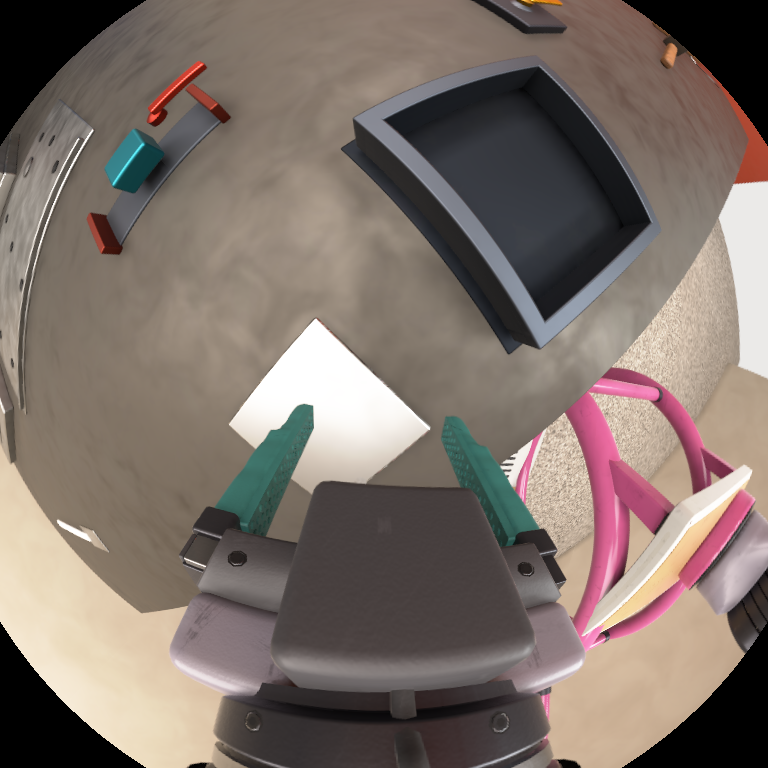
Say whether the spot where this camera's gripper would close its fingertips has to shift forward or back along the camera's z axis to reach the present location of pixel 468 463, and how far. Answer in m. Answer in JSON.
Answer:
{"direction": "back", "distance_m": 0.049}

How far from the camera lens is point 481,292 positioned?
192mm

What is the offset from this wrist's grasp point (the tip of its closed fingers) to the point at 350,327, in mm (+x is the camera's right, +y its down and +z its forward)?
(-22, -66, 33)

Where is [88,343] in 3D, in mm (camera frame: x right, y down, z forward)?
(-368, -50, 191)

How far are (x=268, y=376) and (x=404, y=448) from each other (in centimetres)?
12.8

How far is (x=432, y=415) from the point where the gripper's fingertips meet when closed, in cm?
7.1

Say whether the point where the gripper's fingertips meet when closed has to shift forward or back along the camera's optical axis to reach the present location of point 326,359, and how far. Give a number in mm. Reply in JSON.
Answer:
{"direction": "forward", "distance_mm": 35}

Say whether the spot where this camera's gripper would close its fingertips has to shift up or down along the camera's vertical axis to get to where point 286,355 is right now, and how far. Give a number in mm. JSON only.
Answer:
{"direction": "up", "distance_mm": 46}

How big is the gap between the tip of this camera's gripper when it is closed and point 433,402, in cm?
6.9

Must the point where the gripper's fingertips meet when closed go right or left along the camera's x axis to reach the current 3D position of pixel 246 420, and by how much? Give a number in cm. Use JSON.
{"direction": "left", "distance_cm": 11.8}

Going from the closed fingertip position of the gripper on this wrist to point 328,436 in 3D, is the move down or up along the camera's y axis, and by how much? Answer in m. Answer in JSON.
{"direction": "down", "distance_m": 0.020}

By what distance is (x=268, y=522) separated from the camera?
8.5 cm

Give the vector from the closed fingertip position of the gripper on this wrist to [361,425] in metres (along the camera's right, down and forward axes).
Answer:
(-0.015, 0.010, 0.052)

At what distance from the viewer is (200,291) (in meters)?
0.186

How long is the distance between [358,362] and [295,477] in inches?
4.95

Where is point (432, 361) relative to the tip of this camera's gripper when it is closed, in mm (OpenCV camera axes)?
(41, -42, 42)

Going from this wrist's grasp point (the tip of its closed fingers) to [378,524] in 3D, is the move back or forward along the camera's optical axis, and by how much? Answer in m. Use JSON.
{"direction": "back", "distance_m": 0.129}

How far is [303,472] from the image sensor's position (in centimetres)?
23.3

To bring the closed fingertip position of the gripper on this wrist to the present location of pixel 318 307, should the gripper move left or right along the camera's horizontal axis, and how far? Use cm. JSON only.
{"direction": "left", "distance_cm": 4.6}

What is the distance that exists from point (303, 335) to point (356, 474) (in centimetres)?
12.9
